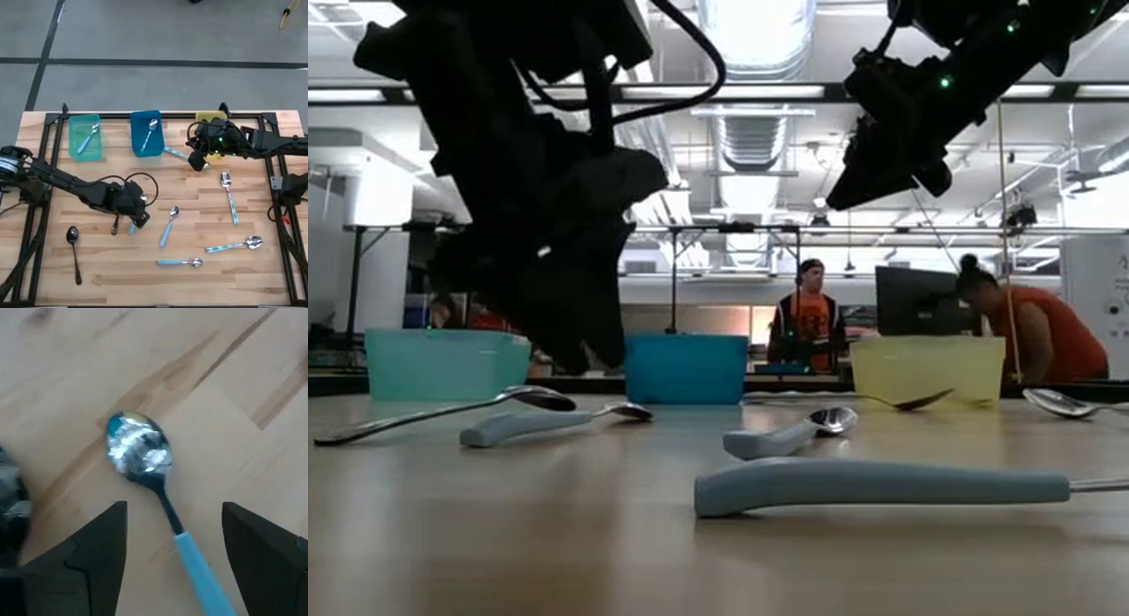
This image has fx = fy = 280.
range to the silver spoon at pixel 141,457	136 millimeters
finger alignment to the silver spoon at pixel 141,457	Left 15 millimeters, up 12 millimeters
